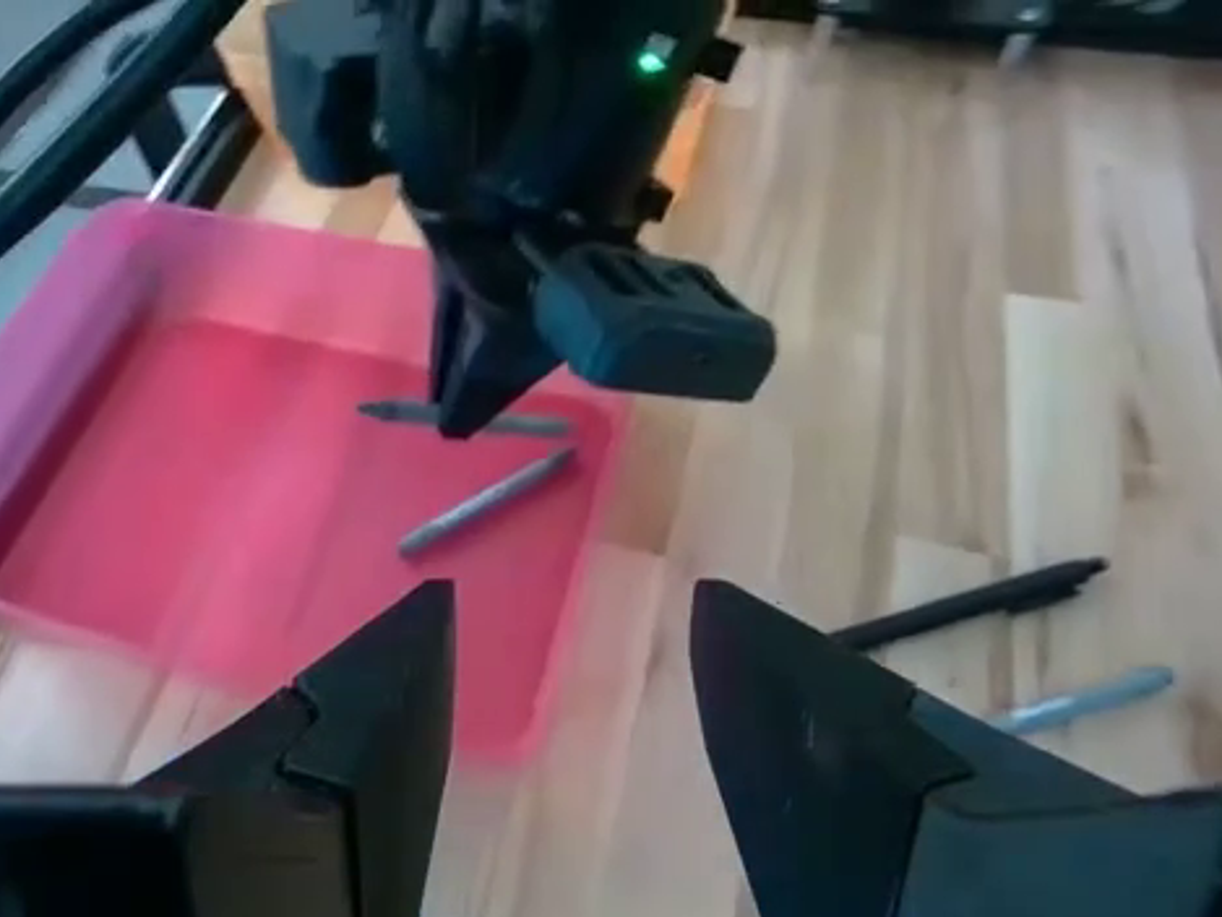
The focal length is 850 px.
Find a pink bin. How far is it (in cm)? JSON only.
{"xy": [149, 493], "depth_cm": 37.4}
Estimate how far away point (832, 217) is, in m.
0.43
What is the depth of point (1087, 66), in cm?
48.4
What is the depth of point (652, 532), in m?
0.35
